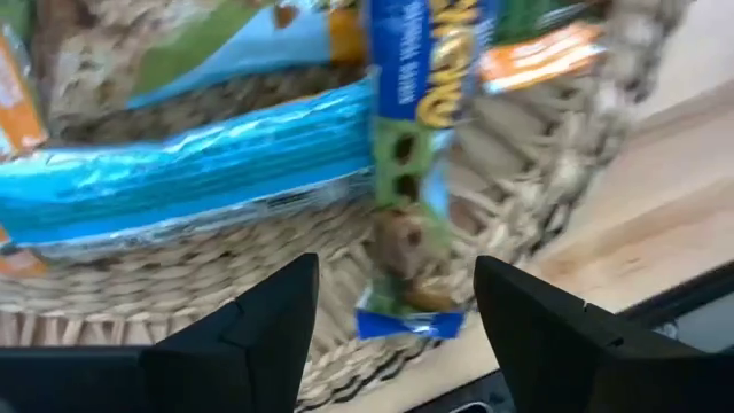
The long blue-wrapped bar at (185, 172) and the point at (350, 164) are 4.6 centimetres apart.
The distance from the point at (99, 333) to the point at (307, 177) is 10.2 centimetres.
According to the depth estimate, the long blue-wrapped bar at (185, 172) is 10.1 centimetres from the camera.
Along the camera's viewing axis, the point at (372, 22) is 8.8 centimetres out.
